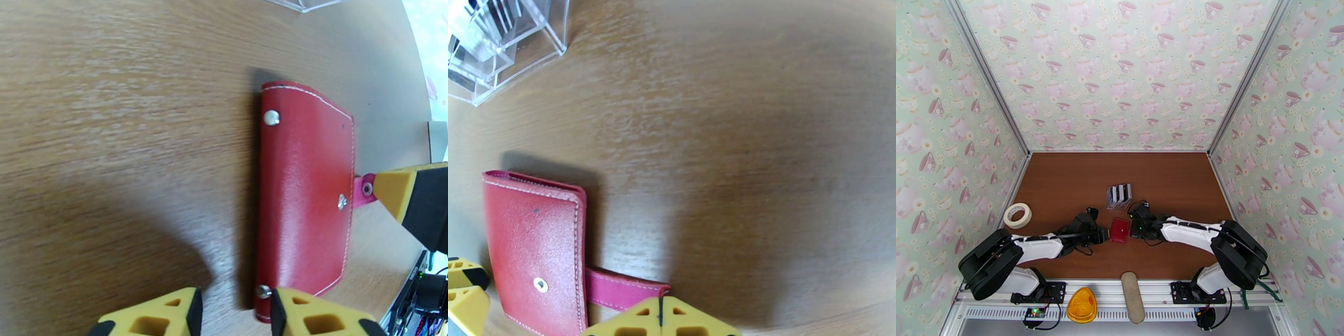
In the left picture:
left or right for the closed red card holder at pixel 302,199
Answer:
From what I can see, right.
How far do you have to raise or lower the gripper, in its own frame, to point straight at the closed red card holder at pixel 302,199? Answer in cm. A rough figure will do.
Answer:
2 centimeters up in the tool frame.
